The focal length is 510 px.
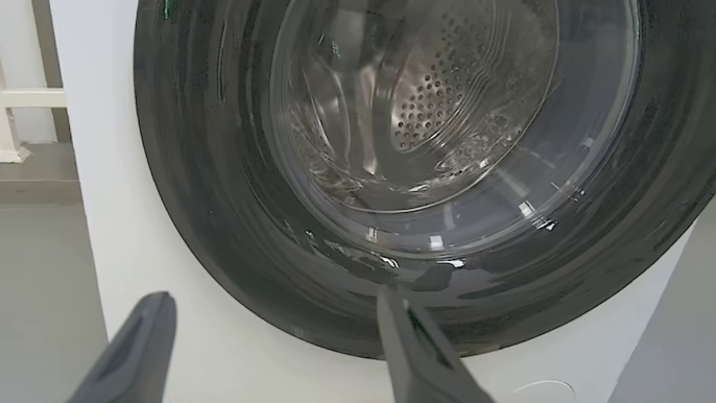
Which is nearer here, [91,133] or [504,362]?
[91,133]

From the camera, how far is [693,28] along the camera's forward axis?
15.83 inches

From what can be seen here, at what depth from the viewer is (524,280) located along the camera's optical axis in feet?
1.562

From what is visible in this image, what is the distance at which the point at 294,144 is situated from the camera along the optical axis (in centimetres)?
42.1

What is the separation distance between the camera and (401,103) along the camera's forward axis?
45.2 cm

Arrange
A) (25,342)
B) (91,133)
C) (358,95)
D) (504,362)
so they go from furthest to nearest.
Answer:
(25,342)
(504,362)
(358,95)
(91,133)

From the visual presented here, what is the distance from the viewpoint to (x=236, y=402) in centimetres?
50.9

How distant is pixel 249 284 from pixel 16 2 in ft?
3.035

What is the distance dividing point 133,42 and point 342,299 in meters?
0.264

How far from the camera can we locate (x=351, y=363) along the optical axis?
0.522m

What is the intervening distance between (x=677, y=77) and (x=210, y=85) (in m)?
0.355

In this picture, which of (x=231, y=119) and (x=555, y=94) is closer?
(x=231, y=119)

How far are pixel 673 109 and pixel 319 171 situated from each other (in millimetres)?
284

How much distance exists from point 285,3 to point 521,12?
0.194 metres

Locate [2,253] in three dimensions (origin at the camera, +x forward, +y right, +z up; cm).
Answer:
(89.3, -67.5, -10.0)

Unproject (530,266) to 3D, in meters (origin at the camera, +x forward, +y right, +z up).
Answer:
(0.477, 0.152, -0.059)

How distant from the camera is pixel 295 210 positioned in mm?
424

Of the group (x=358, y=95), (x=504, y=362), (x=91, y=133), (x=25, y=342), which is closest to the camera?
(x=91, y=133)

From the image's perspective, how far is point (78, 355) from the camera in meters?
0.694

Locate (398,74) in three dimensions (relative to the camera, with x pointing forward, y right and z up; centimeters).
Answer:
(43.9, 3.3, 10.5)

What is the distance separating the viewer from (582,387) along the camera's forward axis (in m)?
0.634

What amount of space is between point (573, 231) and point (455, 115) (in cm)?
14.4

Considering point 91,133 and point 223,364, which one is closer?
point 91,133
